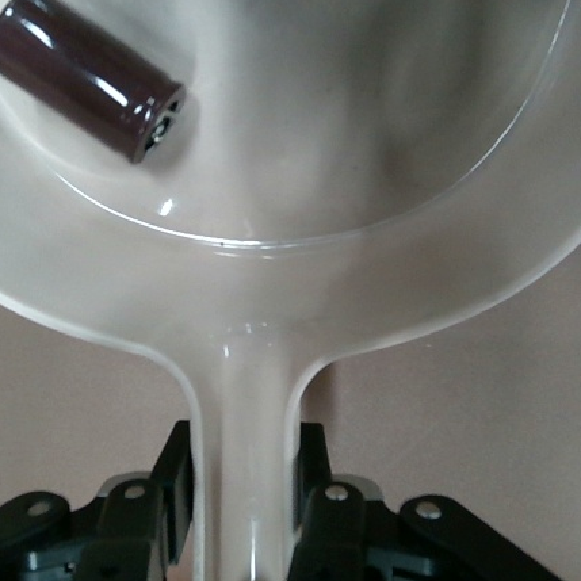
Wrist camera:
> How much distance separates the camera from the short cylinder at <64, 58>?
0.154m.
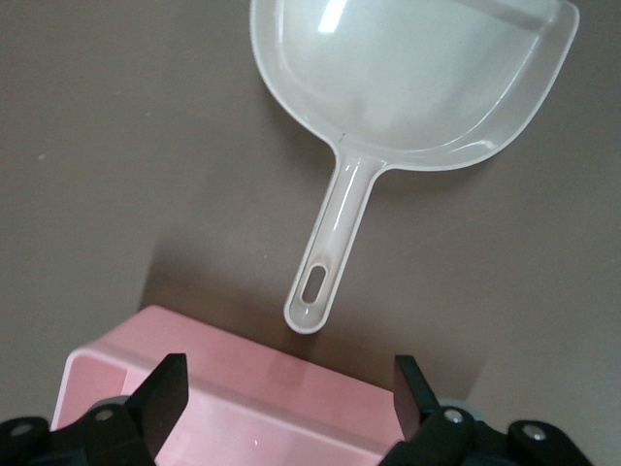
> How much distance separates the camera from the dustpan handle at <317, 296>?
0.270m.
